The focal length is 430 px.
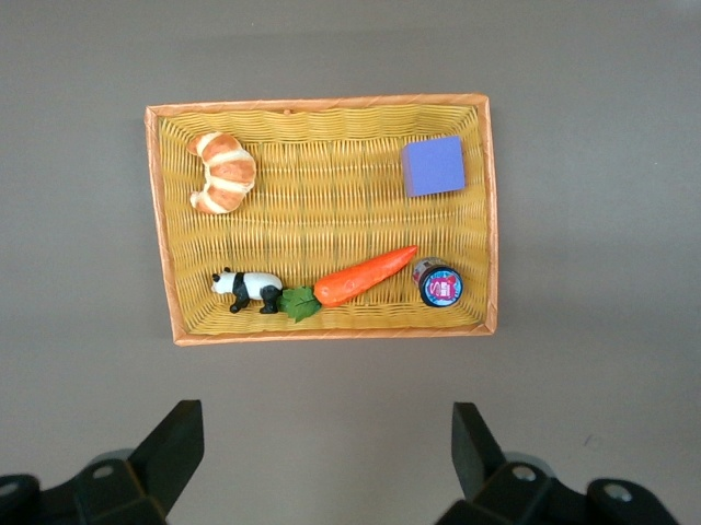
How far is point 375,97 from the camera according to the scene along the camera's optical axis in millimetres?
477

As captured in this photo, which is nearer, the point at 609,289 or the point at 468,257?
the point at 468,257

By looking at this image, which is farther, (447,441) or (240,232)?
(447,441)

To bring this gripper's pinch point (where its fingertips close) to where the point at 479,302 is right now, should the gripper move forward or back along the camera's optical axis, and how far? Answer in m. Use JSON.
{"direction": "forward", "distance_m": 0.354}

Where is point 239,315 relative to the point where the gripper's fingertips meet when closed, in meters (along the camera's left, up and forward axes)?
(0.137, 0.000, 0.382)

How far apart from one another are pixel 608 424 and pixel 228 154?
0.628 meters

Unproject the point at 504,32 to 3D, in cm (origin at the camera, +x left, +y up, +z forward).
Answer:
(-18.9, 29.6, 53.0)

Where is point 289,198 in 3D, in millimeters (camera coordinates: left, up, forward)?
(83, 89, 550)

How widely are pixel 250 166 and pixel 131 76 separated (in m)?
0.201

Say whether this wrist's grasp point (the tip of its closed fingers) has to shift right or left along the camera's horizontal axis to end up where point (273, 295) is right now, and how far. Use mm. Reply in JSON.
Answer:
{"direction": "left", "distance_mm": 91}

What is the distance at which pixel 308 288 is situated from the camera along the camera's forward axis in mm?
536

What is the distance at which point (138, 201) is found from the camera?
55.3 cm

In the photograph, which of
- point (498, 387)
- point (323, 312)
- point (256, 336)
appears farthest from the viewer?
point (498, 387)

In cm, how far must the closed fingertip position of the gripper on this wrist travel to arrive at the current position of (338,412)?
44.9

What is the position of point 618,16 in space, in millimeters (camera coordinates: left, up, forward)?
(-332, 314, 528)

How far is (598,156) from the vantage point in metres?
0.549

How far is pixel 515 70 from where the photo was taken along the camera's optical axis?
1.758 ft

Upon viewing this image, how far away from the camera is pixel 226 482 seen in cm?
60.2

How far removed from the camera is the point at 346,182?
1.798 ft

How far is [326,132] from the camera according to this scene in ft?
1.722

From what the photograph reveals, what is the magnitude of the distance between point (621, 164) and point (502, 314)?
25.0cm

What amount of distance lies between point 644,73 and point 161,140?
0.605 metres

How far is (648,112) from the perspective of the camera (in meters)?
0.543

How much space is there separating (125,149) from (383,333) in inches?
15.96

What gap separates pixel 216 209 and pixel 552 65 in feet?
1.508

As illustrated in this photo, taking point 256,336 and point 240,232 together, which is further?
point 240,232

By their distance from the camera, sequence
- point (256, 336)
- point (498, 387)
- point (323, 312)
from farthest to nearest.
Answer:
point (498, 387), point (323, 312), point (256, 336)
